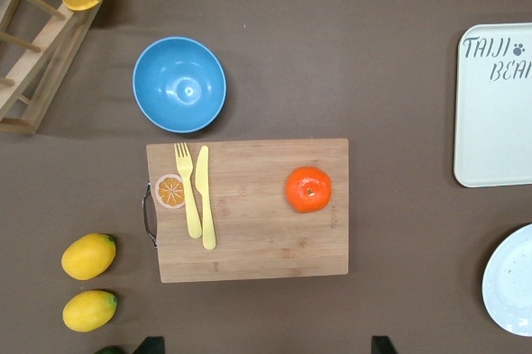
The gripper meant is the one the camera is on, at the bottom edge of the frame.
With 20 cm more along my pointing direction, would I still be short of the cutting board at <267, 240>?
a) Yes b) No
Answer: a) Yes
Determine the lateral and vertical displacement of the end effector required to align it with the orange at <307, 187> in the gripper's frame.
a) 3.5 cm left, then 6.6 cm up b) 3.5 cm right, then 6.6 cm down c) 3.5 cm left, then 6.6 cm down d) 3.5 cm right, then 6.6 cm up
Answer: d) 3.5 cm right, then 6.6 cm up
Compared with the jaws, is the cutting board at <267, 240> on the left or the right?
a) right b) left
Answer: b) left
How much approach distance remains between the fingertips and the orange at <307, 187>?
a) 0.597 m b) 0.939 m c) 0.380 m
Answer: c) 0.380 m
